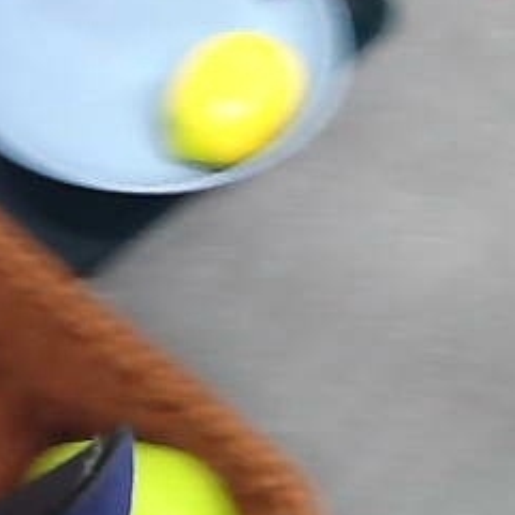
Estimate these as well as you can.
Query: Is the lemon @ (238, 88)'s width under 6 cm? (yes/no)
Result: no
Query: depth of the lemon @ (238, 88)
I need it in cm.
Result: 46.7 cm
